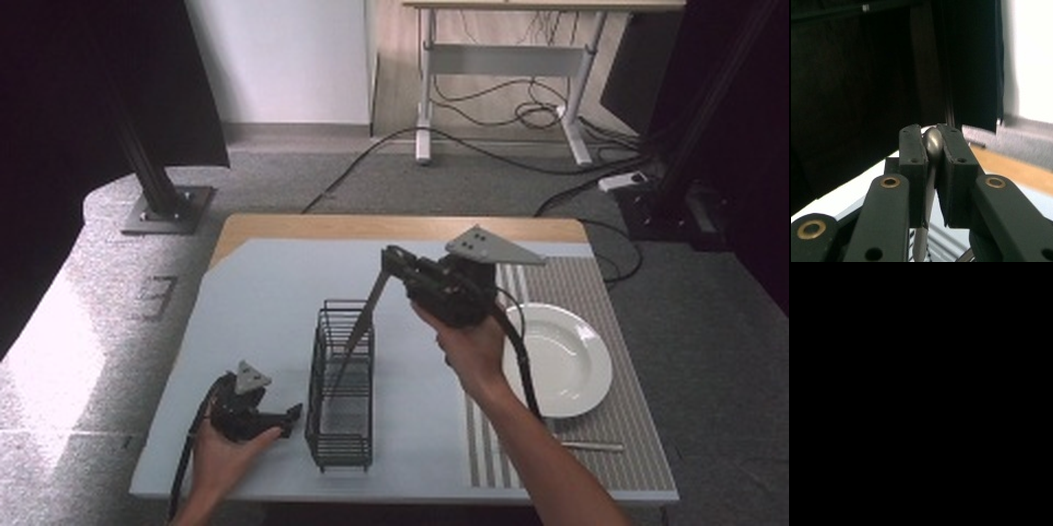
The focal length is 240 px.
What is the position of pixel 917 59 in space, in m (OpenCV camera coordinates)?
(-0.034, -0.468, 1.552)

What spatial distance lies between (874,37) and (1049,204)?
1222 mm

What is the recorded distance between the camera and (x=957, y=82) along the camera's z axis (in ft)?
5.242

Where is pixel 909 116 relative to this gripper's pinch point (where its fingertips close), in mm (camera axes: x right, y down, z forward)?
(-92, -112, 1550)

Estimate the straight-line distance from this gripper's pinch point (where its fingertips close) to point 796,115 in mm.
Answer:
1191

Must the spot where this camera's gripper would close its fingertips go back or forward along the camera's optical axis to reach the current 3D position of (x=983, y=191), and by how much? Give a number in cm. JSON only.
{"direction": "back", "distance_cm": 4.4}

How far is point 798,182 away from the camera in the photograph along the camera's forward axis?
1.206 m

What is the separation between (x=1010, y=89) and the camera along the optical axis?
1.971m

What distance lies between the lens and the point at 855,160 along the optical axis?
144.2 cm

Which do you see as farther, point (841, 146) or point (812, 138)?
point (841, 146)

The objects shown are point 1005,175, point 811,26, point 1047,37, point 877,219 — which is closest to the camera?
point 877,219

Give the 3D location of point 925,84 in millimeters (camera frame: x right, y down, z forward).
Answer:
(24, -320, 1642)

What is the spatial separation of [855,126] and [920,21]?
0.765m

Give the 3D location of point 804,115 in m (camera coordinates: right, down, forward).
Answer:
(-0.592, -0.080, 1.156)

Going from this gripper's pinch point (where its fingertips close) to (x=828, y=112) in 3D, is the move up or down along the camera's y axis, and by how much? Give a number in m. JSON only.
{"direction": "up", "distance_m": 0.106}

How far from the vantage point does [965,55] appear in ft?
4.836

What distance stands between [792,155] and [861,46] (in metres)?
0.687

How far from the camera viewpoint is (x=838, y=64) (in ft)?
4.002

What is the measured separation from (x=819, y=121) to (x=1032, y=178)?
3.437ft

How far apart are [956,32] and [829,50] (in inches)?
29.57

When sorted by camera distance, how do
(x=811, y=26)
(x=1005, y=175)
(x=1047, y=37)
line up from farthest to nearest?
(x=1047, y=37)
(x=811, y=26)
(x=1005, y=175)

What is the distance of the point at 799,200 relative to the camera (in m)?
1.232

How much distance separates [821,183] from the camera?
1.305 metres

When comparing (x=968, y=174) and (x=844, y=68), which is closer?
(x=968, y=174)

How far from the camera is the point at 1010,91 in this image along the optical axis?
197.6 cm

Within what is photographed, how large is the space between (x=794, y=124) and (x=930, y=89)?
912 mm

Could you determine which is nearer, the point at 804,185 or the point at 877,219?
the point at 877,219
